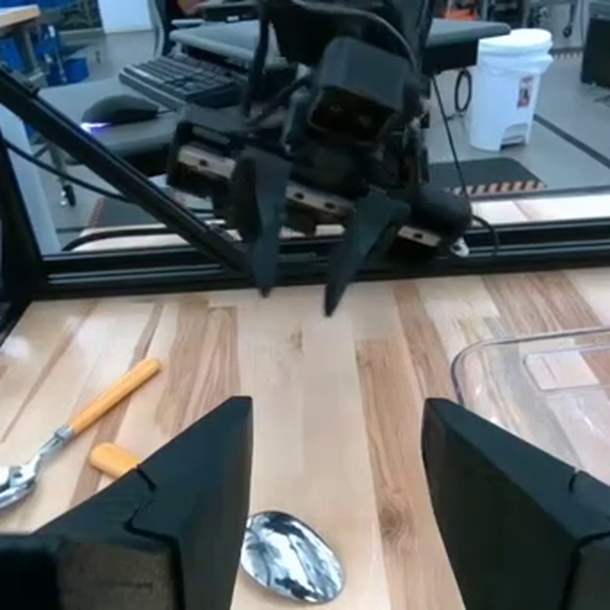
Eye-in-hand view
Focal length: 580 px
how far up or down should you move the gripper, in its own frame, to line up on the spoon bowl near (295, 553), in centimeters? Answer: 17 cm down.
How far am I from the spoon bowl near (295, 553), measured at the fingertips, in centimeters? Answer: 24 cm.
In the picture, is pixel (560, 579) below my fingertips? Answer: Yes.
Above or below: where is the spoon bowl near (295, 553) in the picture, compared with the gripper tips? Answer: Below.
